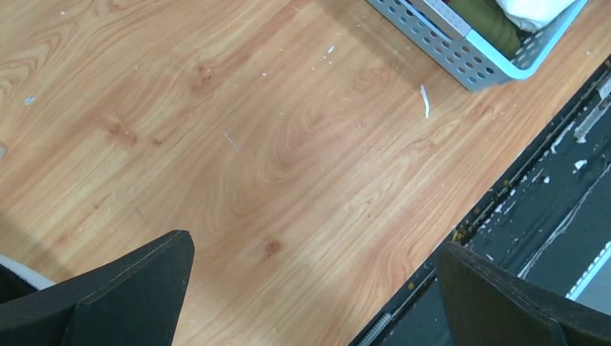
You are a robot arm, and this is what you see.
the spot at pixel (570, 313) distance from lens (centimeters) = 8.1
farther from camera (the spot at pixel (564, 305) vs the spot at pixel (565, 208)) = spot at pixel (565, 208)
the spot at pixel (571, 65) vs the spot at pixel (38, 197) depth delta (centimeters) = 9.5
